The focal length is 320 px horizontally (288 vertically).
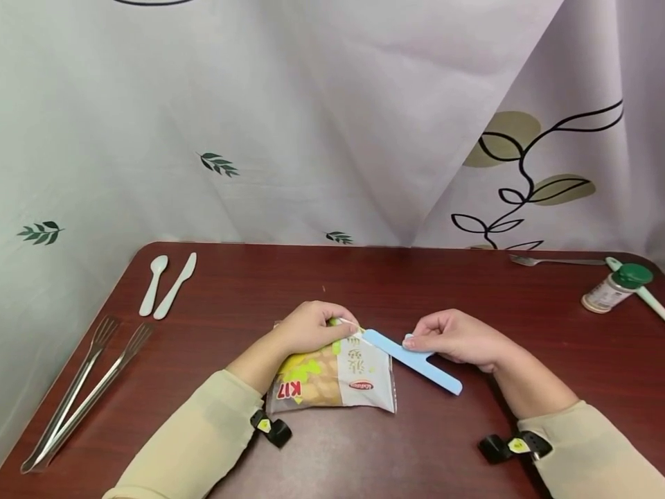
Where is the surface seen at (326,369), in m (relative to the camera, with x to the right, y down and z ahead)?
(-0.010, 0.187, 0.452)

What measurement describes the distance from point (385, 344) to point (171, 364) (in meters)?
0.338

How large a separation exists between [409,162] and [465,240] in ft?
1.103

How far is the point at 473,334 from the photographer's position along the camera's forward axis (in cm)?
45.5

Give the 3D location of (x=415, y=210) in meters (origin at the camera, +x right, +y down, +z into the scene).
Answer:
(0.110, -0.058, 0.444)

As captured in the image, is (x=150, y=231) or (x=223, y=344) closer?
(x=223, y=344)

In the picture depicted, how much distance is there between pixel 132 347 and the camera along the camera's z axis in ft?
1.579

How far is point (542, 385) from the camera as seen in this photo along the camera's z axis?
394mm

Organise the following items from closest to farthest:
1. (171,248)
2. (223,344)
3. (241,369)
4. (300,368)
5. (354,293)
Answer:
(241,369) → (300,368) → (223,344) → (354,293) → (171,248)

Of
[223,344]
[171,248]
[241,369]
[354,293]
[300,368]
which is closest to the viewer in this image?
[241,369]

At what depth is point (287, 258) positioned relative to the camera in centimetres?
65.4

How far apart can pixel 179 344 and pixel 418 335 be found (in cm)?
38.4

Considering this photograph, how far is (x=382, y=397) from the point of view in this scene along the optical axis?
43.2 cm

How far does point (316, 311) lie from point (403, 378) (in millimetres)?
161

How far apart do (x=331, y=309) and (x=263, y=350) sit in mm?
122

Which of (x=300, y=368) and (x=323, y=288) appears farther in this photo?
(x=323, y=288)

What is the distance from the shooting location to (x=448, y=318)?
1.602 feet

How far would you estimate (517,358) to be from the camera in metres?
0.423

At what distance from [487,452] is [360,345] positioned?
0.651 ft

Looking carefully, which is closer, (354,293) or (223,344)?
(223,344)

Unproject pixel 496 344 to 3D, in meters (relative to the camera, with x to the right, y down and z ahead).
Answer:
(0.209, 0.136, 0.438)

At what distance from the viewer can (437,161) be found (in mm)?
356

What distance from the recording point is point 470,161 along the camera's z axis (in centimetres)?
49.4
